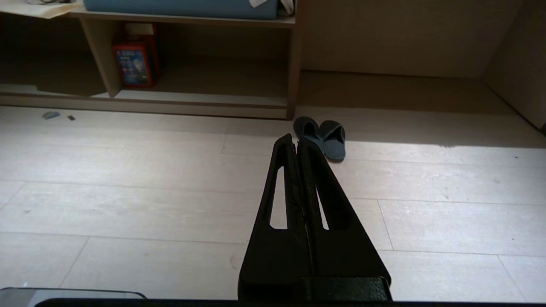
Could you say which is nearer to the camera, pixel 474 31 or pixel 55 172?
pixel 55 172

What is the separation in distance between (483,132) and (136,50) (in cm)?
161.9

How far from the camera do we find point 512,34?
1453 mm

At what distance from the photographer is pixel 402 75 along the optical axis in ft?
5.48

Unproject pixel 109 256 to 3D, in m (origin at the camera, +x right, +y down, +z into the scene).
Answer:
(-0.458, 0.286, 0.756)

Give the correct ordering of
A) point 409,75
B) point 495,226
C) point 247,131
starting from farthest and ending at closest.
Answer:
point 409,75, point 247,131, point 495,226

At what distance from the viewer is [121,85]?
1.28 meters

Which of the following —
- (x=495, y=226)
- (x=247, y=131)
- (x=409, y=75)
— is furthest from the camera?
(x=409, y=75)

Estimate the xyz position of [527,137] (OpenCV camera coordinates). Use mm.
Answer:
(1169, -76, 1261)

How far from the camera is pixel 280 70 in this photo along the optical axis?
1.49 meters

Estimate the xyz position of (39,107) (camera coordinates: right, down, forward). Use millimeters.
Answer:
(-1087, -214, 1258)

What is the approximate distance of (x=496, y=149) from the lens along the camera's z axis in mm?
1189

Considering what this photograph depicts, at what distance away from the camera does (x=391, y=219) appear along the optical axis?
2.946ft

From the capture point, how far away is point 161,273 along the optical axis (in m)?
0.73

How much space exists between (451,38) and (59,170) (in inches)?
77.56

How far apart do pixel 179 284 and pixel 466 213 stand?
93.1 centimetres

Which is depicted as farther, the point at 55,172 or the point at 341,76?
the point at 341,76

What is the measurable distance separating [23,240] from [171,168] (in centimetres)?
45.7

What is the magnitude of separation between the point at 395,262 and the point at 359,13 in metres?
1.26

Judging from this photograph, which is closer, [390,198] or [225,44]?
[390,198]

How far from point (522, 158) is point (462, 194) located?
0.42 m

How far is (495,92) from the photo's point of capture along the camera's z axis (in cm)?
155.0

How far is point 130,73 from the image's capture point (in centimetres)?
126.0
